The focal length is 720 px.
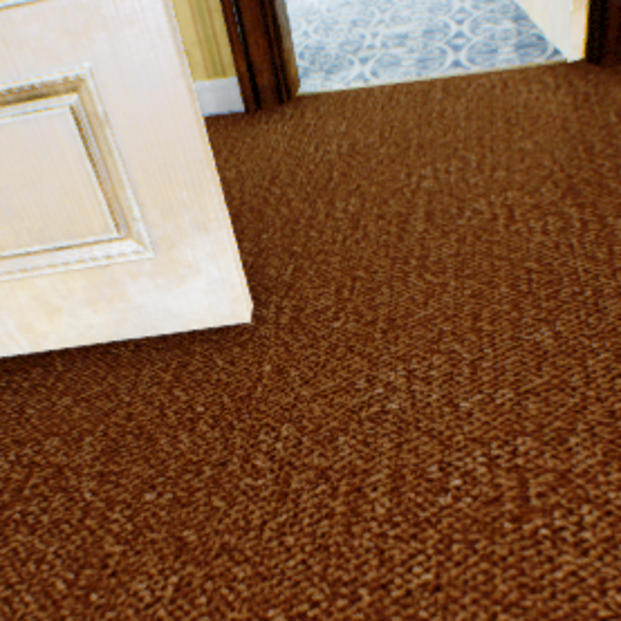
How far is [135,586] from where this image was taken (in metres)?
1.31

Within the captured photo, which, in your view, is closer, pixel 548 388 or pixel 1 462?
pixel 548 388

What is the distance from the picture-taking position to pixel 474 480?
1391mm

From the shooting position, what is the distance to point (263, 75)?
331 centimetres

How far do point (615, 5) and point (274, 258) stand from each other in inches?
68.8

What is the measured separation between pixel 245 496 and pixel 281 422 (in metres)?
0.22

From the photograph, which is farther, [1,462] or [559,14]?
[559,14]

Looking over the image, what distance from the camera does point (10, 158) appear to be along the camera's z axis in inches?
67.9

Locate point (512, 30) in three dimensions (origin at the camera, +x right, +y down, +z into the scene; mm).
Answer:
(976, -1338, 3698)

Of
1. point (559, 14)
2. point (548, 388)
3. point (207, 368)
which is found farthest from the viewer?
point (559, 14)

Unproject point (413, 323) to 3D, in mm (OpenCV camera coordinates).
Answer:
(261, 45, 1852)

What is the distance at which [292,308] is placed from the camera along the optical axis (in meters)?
2.01

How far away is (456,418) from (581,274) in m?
0.62

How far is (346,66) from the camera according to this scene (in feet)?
12.2

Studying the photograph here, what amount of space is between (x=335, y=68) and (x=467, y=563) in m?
2.98

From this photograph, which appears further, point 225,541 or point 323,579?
point 225,541

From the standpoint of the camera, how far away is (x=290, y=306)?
202 centimetres

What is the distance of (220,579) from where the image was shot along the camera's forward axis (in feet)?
4.24

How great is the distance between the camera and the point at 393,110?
3.10 m

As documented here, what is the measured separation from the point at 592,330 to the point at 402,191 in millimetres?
956

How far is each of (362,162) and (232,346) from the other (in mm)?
1113

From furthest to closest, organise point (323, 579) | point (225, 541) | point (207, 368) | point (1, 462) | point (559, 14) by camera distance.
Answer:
point (559, 14) > point (207, 368) > point (1, 462) > point (225, 541) > point (323, 579)

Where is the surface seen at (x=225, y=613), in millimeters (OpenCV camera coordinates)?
(-154, 547, 1231)
